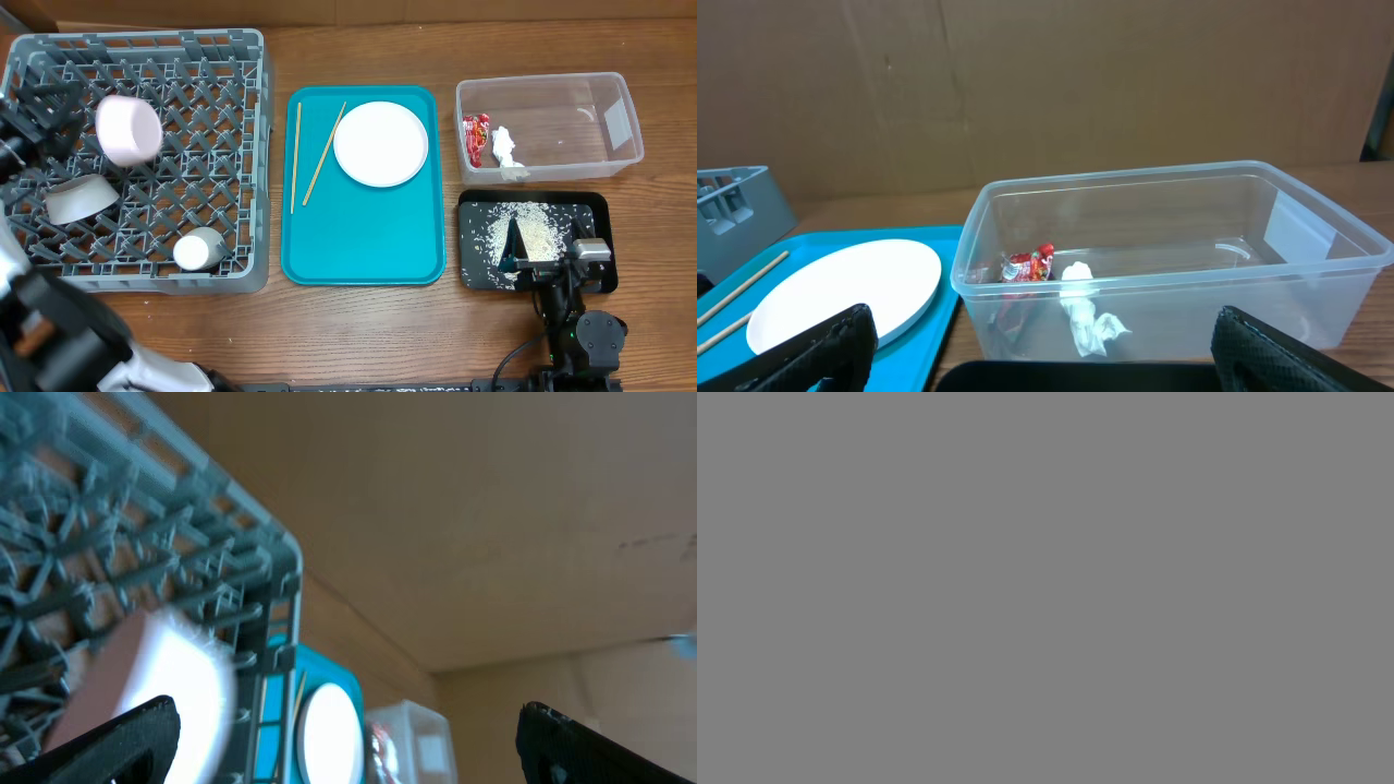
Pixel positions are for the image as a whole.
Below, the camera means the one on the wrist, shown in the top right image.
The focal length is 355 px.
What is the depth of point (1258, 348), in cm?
7.5
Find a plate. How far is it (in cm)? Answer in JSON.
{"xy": [844, 288], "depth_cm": 40.5}
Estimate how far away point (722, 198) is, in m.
0.466
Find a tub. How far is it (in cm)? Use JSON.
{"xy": [1307, 235], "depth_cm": 32.3}
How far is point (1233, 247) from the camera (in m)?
0.418
